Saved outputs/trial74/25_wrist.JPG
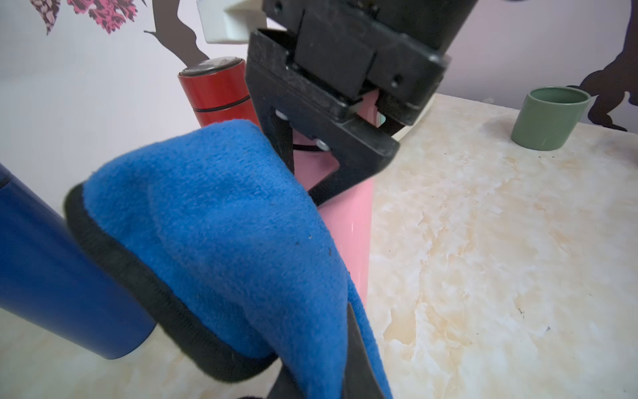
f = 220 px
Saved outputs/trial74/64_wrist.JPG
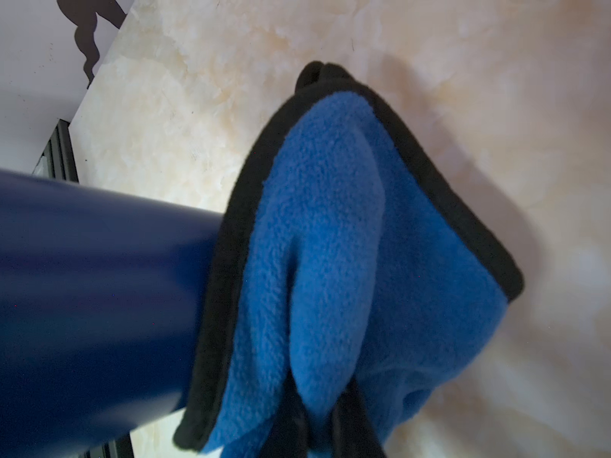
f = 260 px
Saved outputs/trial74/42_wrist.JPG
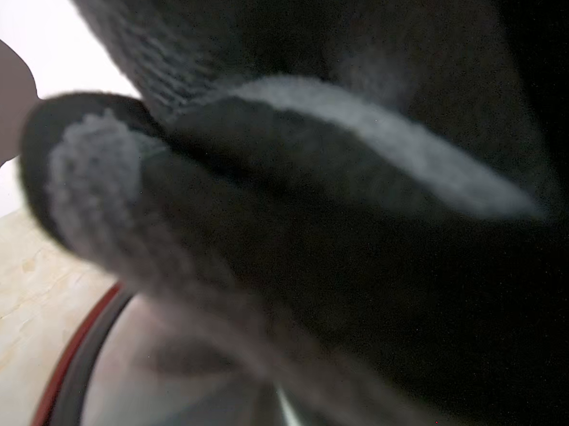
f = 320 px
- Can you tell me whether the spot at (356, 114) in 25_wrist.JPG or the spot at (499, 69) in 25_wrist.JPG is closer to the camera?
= spot at (356, 114) in 25_wrist.JPG
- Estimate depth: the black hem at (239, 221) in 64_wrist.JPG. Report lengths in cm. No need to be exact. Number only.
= 8
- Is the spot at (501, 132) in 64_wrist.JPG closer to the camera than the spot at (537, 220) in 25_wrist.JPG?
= Yes.
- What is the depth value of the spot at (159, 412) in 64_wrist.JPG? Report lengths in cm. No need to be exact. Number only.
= 8
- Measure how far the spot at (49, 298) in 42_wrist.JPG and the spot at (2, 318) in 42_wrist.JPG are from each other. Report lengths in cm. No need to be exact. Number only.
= 4
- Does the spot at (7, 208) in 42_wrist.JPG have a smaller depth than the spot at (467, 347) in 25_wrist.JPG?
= No.
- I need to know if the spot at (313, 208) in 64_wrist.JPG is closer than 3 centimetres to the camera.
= No.
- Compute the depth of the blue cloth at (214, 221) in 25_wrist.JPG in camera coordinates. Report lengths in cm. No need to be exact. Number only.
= 6
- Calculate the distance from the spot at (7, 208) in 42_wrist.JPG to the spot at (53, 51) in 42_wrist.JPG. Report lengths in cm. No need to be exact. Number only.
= 22
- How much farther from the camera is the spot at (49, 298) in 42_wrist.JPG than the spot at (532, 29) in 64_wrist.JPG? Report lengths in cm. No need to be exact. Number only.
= 17
